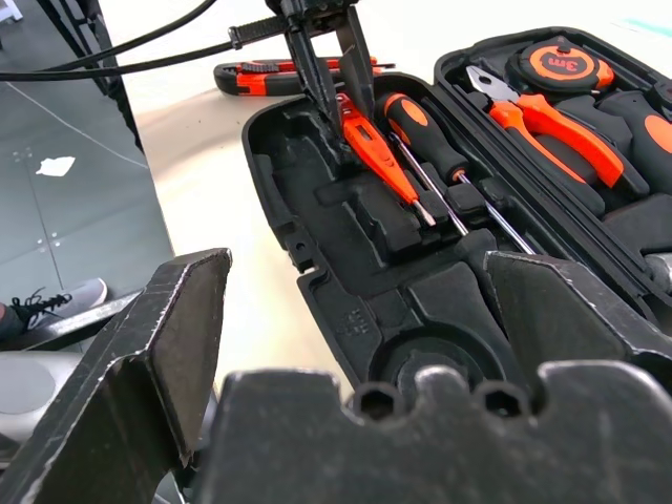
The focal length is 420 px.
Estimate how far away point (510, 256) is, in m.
0.090
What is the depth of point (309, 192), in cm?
26.9
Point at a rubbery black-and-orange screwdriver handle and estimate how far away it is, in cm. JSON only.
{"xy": [557, 65], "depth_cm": 30.0}
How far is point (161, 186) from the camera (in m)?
0.285
